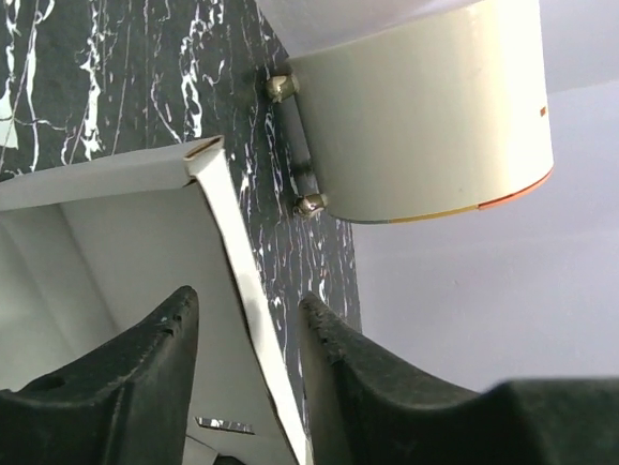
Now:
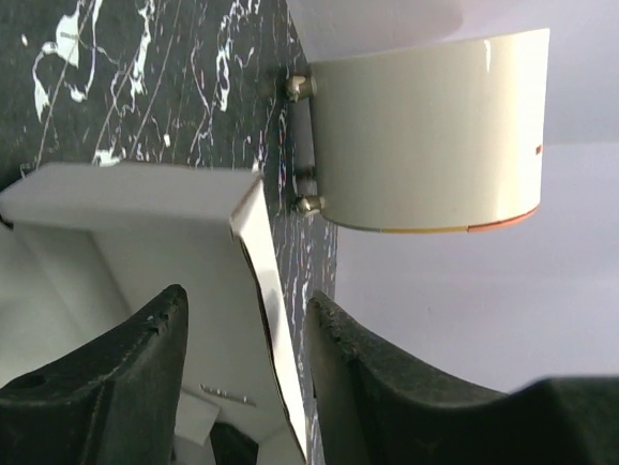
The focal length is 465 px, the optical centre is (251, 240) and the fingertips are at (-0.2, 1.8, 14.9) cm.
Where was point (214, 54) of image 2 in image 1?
[178, 81]
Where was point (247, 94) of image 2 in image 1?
[224, 111]
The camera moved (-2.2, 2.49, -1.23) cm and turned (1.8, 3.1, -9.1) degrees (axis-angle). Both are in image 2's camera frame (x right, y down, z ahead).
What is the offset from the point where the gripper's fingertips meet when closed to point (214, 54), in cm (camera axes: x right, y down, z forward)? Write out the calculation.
Same point in image 1: (178, 81)
Lens distortion: small
Corrected for the turn = (178, 81) rotated by (-1.8, -3.1, 9.1) degrees = (178, 84)
Parallax in x = 178 − 214 = -36 px
Pixels from centre = 178 − 251 = -73 px
Depth = (focal length × move right − pixels from centre × move ahead) / parallax = (465 × (-2.2) − (-73) × (-1.23)) / (-36) = (-1023 − 89.79) / (-36) = -1112.79 / (-36) = 30.9 cm
Right of the camera = (x − centre x) × depth / focal length = (214 − 251) × 30.9 / 465 = -2.5 cm
Down from the camera = (y − centre y) × depth / focal length = (54 − 240) × 30.9 / 465 = -12.4 cm
Offset = (right, down, depth) − fingertips = (-2.5, -12.4, 30.9) − (-0.2, 1.8, 14.9) = (-2.3, -14.2, 16.0) cm
Is that point where the fingertips would close? no
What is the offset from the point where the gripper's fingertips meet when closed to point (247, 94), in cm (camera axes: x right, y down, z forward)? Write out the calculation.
Same point in image 1: (224, 111)
Lens distortion: small
Corrected for the turn = (224, 111) rotated by (-1.8, -3.1, 9.1) degrees = (219, 122)
Parallax in x = 219 − 247 = -28 px
Pixels from centre = 219 − 251 = -32 px
Depth = (focal length × move right − pixels from centre × move ahead) / parallax = (465 × (-2.2) − (-32) × (-1.23)) / (-28) = (-1023 − 39.36) / (-28) = -1062.36 / (-28) = 37.9 cm
Right of the camera = (x − centre x) × depth / focal length = (247 − 251) × 37.9 / 465 = -0.3 cm
Down from the camera = (y − centre y) × depth / focal length = (94 − 240) × 37.9 / 465 = -11.9 cm
Offset = (right, down, depth) − fingertips = (-0.3, -11.9, 37.9) − (-0.2, 1.8, 14.9) = (-0.1, -13.7, 23.0) cm
Is that point where the fingertips would close? no
